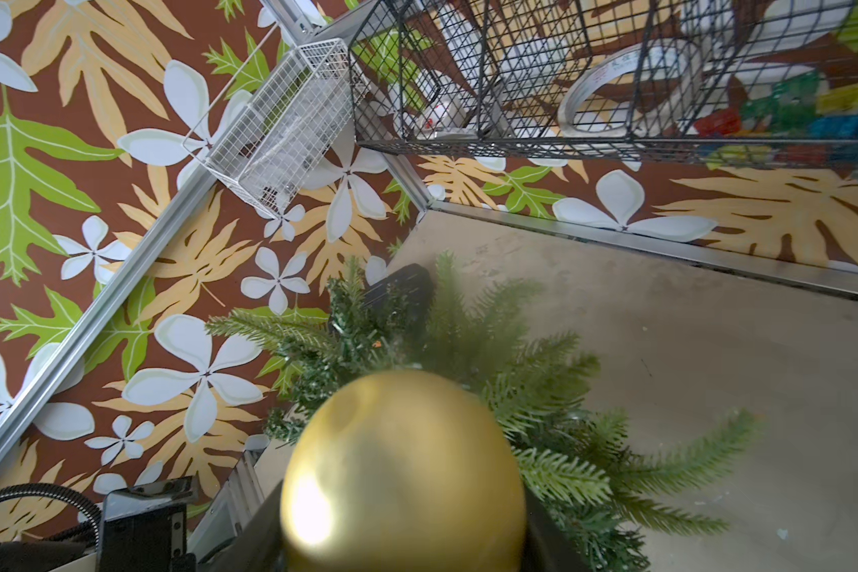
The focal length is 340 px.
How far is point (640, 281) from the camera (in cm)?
46.8
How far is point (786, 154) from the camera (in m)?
0.178
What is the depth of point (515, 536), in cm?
7.4
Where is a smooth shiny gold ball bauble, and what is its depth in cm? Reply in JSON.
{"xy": [405, 502], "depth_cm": 6.9}
